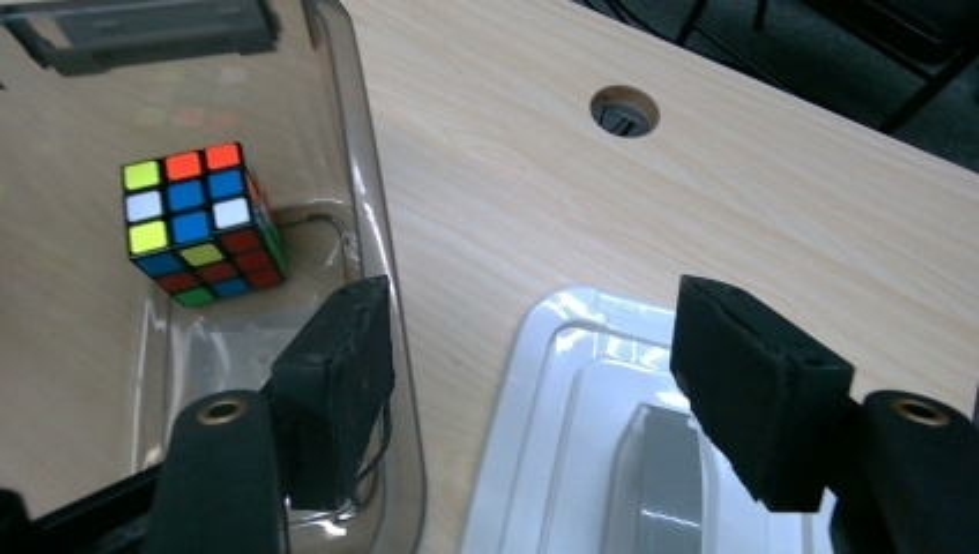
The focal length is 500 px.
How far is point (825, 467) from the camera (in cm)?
6.9
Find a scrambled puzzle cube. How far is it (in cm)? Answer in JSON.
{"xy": [206, 245], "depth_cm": 23.1}
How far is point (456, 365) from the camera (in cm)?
27.1
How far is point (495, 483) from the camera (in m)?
0.24
